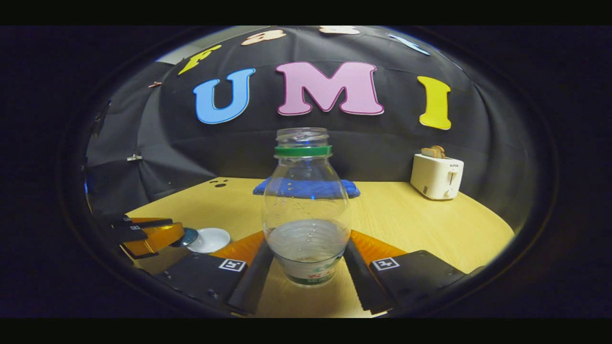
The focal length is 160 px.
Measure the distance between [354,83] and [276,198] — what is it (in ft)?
2.080

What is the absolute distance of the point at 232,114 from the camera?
0.607 meters

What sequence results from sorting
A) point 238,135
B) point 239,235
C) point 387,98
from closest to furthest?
point 239,235
point 387,98
point 238,135

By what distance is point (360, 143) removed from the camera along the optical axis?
58.4cm

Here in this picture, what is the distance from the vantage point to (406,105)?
1.515 ft

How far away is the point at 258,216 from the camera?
368 millimetres

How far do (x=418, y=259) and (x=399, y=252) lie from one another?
0.022 meters

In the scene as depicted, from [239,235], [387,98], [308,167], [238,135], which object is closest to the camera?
[308,167]

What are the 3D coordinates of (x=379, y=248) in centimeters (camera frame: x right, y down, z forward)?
(5.9, 5.3, 10.2)

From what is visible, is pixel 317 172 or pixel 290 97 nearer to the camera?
pixel 317 172

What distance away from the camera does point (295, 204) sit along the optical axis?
0.094m

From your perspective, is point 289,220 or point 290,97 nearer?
point 289,220

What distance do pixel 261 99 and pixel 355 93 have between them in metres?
0.393

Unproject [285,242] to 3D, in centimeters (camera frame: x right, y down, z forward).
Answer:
(-1.2, 4.3, 10.0)

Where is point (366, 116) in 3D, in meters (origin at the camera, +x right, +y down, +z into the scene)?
(0.250, -0.314, 0.528)

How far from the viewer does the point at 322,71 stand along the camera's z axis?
463mm

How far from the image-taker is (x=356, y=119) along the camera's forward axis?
0.542m

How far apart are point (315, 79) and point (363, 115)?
0.251 m

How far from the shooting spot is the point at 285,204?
96 mm

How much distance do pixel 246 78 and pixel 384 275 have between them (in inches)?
32.60

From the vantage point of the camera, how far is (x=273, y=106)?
578 mm

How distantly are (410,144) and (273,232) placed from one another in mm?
692

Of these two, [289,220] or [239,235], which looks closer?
[289,220]
